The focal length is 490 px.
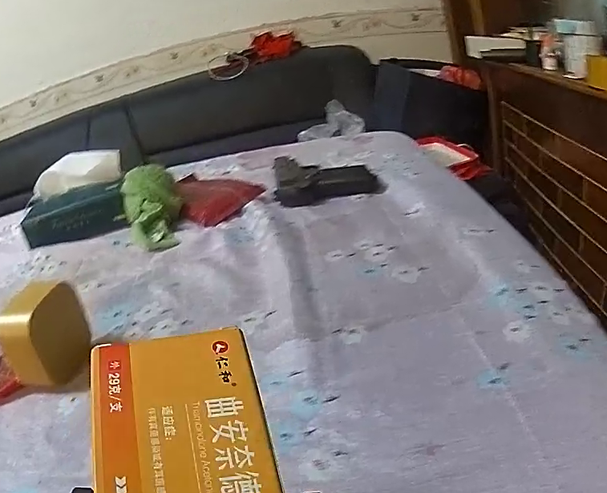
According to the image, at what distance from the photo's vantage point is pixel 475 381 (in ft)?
0.830

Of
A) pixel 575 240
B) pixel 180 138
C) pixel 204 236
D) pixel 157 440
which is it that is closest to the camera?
pixel 157 440

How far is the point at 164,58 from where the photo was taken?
171.1 centimetres

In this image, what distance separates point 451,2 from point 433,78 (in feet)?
1.273

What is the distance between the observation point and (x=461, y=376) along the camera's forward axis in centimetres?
25.9

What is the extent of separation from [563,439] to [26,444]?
12.03 inches

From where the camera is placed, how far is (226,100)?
1562 millimetres

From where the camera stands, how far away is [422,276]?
0.367m

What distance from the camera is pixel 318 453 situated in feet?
0.733

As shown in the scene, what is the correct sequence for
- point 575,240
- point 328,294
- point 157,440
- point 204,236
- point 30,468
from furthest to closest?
1. point 575,240
2. point 204,236
3. point 328,294
4. point 30,468
5. point 157,440

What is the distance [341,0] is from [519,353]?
67.22 inches

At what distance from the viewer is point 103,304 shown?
0.399 metres

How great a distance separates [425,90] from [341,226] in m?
0.968

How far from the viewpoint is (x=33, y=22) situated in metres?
1.595

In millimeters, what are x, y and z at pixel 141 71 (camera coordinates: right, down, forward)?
(-564, -690, 1723)

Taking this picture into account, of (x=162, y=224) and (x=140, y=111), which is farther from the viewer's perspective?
(x=140, y=111)

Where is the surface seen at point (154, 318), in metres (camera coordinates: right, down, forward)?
(-0.114, 0.054, 0.363)

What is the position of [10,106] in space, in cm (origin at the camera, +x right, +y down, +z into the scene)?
(-113.2, -64.8, 170.9)

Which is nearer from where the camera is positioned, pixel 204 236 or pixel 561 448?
pixel 561 448

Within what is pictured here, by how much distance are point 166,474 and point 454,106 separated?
1.377 metres

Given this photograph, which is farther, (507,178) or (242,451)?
(507,178)

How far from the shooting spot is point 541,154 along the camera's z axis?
3.255 ft

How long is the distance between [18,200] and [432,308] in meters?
1.695
